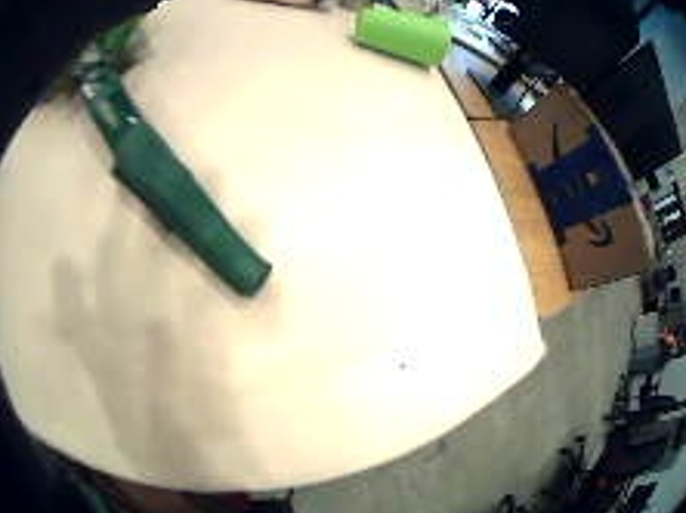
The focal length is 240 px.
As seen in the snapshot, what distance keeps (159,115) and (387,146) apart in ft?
0.71

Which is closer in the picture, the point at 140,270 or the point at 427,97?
the point at 140,270

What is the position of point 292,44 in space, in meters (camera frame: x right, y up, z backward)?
(-0.061, 0.245, -0.210)

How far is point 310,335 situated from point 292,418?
0.06 metres

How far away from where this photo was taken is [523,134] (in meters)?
0.39

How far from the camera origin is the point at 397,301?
0.19 metres

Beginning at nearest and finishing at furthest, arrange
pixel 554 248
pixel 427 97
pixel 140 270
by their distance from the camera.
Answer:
pixel 140 270
pixel 427 97
pixel 554 248

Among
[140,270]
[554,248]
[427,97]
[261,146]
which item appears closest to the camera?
[140,270]

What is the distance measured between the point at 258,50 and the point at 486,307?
14.57 inches

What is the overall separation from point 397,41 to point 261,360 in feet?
1.25

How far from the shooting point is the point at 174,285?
13.5 cm

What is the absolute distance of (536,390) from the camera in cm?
105.5

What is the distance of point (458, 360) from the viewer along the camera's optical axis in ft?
0.65

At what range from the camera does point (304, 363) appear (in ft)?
0.51

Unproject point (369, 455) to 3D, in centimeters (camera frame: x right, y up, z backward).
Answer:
(2.0, -15.9, -15.5)

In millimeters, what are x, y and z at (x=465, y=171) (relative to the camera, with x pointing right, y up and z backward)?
(146, 101, -255)

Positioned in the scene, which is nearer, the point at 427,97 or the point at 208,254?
the point at 208,254

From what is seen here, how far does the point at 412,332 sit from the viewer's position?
0.618ft

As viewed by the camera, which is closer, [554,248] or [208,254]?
[208,254]

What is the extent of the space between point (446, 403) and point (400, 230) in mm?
163

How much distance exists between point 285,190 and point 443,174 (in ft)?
0.56

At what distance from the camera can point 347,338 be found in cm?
17.0

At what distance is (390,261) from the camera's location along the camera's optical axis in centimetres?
19.5
